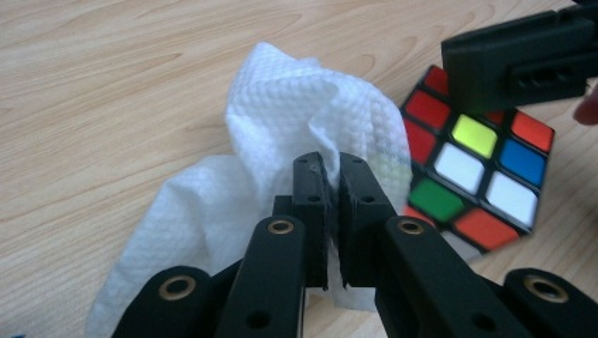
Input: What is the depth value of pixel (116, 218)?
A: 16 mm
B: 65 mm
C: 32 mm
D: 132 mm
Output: D
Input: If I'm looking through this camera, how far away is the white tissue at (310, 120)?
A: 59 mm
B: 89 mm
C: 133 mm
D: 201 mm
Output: B
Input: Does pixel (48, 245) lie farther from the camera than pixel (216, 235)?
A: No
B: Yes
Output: B
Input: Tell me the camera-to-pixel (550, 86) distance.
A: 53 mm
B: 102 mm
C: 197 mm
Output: B
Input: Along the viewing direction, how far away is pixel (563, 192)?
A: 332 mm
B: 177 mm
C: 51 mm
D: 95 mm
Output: B
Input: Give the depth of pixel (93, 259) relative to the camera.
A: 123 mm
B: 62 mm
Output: A
